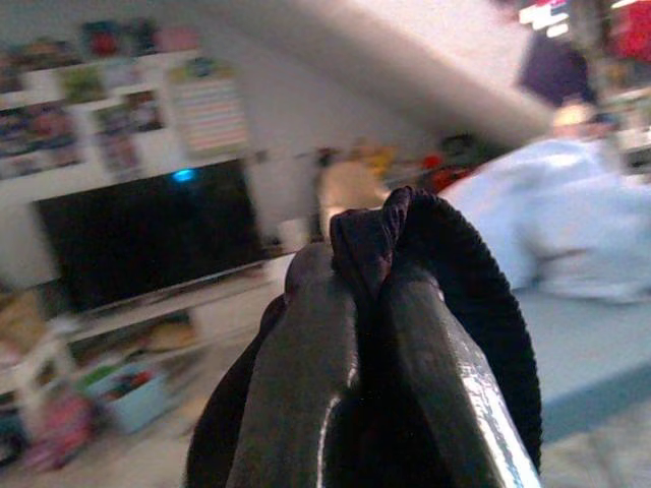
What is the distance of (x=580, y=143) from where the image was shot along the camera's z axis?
0.481 m

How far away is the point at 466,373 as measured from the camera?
61 mm

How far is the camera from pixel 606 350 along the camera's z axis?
13.77 inches

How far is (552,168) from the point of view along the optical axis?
0.455 metres

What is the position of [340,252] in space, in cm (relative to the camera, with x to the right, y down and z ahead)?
(0.2, 0.1, 7.9)

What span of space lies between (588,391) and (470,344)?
1.022 feet

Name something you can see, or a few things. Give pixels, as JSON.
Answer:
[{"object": "television", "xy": [141, 239]}]

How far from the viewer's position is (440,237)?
0.327ft

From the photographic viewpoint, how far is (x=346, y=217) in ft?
0.281

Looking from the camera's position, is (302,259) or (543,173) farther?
(543,173)

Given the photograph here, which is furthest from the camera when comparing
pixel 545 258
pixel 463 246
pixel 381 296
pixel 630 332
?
pixel 545 258

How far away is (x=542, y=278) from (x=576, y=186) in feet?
0.374

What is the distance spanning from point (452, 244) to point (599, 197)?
0.410 meters

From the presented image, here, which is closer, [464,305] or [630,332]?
[464,305]

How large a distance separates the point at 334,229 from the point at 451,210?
0.032 metres

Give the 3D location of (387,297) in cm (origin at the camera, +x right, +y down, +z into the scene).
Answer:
(1.0, 0.9, 7.2)

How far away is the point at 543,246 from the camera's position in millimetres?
468

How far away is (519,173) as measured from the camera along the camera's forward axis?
0.472 metres
